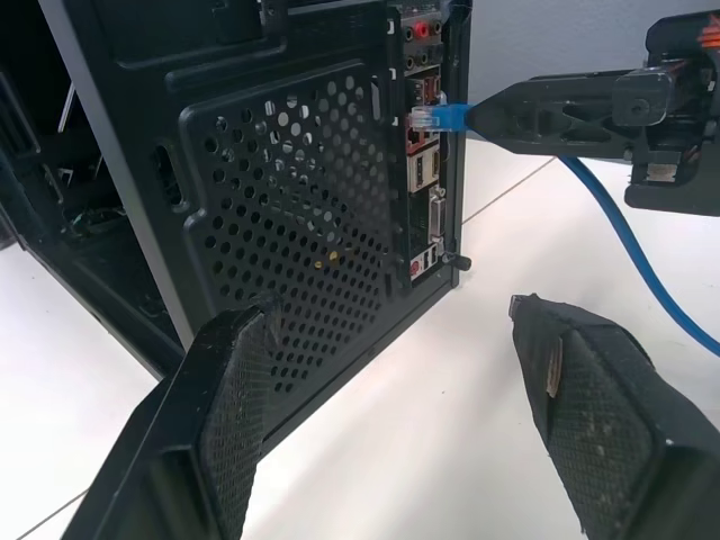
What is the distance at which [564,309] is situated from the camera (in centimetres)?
8.6

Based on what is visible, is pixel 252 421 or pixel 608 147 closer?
pixel 252 421

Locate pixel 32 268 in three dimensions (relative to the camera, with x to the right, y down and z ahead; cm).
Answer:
(-28.3, -0.4, 38.0)

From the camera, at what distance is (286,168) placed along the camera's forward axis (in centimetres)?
17.1

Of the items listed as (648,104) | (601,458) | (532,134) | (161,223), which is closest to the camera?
(601,458)

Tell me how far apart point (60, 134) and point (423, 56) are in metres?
0.337

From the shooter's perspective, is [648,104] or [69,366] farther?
[69,366]

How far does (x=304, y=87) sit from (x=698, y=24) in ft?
0.411

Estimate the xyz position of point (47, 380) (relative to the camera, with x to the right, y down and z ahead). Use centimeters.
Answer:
(-19.2, 6.7, 27.0)

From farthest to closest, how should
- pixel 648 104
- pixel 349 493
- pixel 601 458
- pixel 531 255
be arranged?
1. pixel 531 255
2. pixel 349 493
3. pixel 648 104
4. pixel 601 458

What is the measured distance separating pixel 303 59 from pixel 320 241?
0.074 m

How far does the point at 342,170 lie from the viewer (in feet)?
0.638

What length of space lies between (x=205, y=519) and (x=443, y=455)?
0.167 meters

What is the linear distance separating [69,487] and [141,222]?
15.5cm

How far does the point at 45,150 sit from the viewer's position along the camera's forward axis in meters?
0.377

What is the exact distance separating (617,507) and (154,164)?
5.50 inches

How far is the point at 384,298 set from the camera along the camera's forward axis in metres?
0.253

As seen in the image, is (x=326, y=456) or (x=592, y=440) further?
(x=326, y=456)

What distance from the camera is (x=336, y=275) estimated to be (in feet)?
0.706

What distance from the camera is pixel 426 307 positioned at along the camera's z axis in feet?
0.969

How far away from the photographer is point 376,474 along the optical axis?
205 mm

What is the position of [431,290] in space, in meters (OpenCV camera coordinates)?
(0.048, 0.012, 0.294)

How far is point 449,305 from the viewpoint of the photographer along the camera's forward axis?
0.302 m
